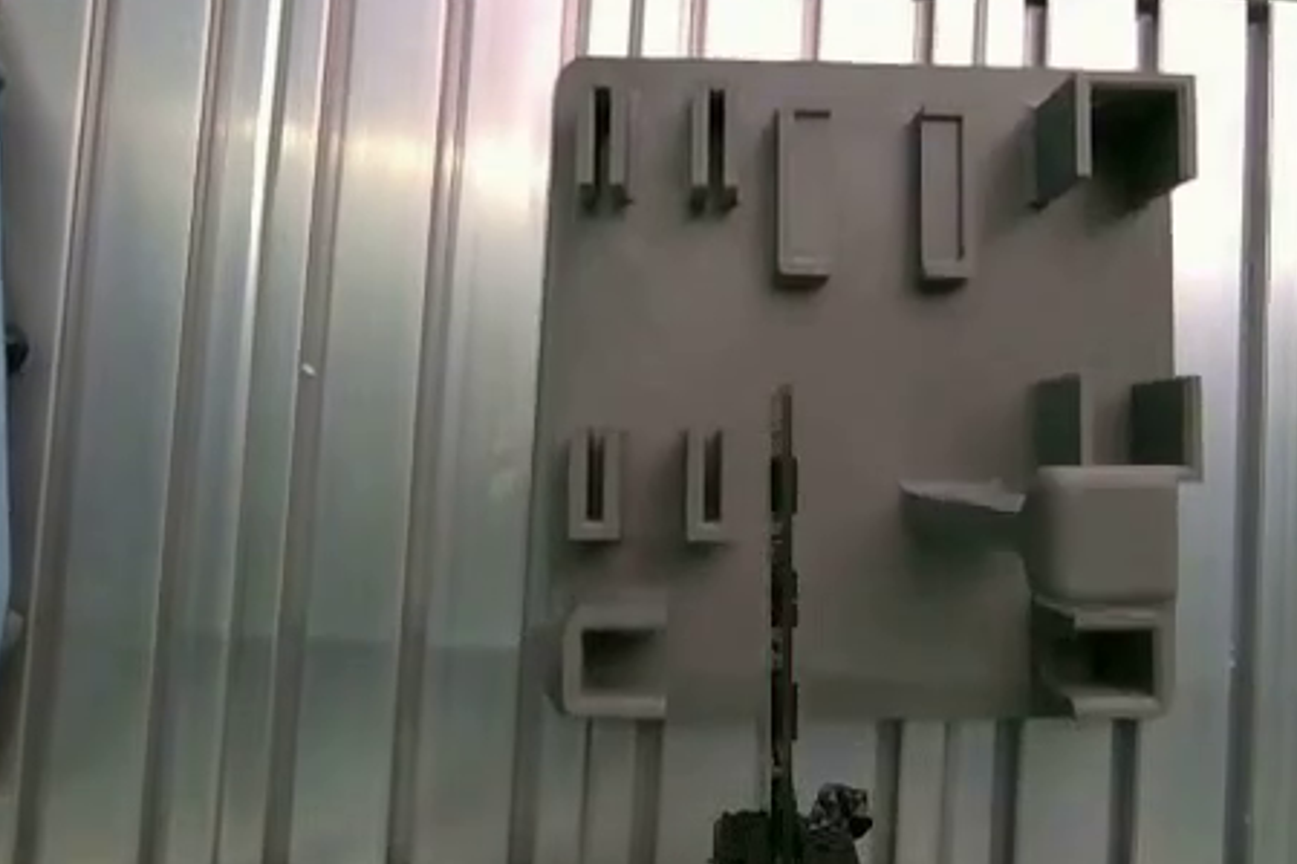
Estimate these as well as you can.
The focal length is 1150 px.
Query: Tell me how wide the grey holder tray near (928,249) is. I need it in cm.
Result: 20.4cm
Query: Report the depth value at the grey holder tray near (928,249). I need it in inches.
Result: 14.6in
